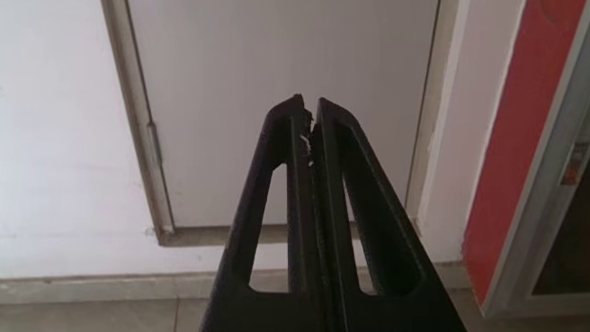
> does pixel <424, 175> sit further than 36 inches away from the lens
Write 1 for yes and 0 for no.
1
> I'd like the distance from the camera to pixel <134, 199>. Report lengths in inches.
Roughly 46.8 inches from the viewpoint.
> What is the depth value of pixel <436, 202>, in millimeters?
The depth is 1226 millimeters.
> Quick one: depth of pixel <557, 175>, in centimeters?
The camera is 92.1 centimeters from pixel <557, 175>.
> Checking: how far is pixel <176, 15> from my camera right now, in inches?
I'd say 37.0 inches.
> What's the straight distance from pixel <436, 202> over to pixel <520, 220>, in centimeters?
approx 24.6 centimeters
